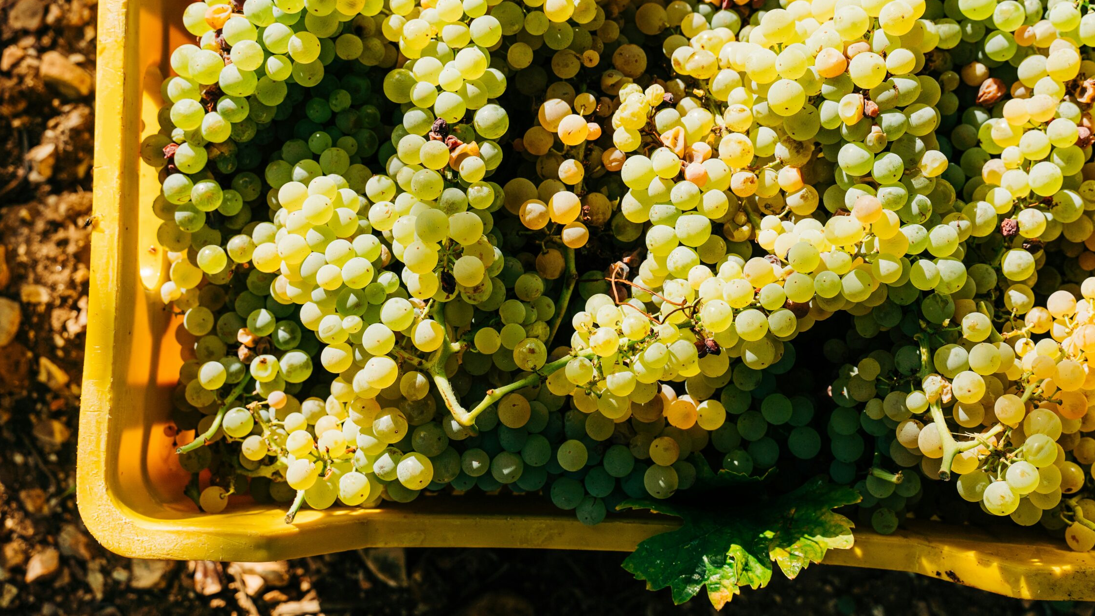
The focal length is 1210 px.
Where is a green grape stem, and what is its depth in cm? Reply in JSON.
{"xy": [492, 394], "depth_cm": 50.8}
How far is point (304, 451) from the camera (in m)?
0.55
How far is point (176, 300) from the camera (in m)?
0.58
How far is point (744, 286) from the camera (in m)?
0.52
